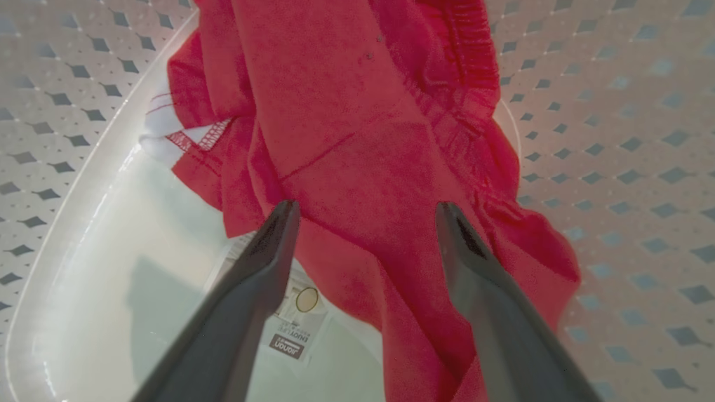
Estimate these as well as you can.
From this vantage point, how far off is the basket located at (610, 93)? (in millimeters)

roughly 133 mm

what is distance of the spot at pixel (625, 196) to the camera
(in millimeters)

roughly 136 mm

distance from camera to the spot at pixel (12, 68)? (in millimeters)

roughly 88 mm

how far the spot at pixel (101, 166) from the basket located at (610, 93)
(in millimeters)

roughly 209 mm

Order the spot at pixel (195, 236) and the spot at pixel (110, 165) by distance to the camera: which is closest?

the spot at pixel (110, 165)

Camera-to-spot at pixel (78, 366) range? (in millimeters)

roughly 153 mm

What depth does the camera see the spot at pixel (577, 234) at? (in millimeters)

roughly 152 mm

